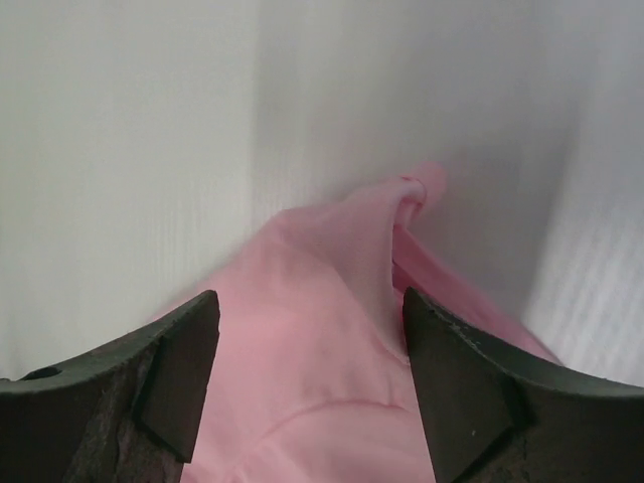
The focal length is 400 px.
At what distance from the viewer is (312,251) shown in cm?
17.0

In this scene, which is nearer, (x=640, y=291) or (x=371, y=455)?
(x=640, y=291)

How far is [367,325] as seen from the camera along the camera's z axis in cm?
16.5

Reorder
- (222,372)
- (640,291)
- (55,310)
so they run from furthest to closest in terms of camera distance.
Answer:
(55,310)
(222,372)
(640,291)

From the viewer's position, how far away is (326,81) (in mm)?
160

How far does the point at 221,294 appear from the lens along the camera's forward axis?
0.674 ft

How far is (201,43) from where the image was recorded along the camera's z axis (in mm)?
183

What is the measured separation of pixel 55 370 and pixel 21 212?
277 mm

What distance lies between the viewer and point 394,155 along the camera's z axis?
0.507 feet

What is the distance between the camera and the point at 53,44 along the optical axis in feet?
0.753

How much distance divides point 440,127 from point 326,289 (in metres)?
0.080

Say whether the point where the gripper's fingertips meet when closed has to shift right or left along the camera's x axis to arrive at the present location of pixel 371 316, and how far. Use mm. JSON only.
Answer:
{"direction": "right", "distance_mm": 23}

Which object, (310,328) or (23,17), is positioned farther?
(23,17)

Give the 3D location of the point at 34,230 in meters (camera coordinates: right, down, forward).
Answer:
(-0.210, -0.010, 0.285)

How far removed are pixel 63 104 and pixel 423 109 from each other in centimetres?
21.9

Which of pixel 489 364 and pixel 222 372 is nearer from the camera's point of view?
pixel 489 364

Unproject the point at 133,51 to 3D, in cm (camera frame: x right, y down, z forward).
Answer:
(-9.8, -10.0, 20.3)

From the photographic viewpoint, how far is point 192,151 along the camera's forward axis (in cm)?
20.0

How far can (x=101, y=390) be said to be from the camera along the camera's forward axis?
0.066 metres

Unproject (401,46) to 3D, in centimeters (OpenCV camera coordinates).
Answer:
(2.9, -7.3, 14.4)

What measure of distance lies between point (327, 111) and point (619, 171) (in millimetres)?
105

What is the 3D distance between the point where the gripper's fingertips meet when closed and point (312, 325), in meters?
0.035

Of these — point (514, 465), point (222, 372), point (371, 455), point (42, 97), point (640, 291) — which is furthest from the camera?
point (42, 97)

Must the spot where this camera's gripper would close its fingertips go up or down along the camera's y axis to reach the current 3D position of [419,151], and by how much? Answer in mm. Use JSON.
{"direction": "up", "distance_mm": 56}

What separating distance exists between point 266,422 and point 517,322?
13.4cm

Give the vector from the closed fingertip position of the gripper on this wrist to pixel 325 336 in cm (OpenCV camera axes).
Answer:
(0.5, 2.1, 2.8)

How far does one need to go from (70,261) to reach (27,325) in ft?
0.340
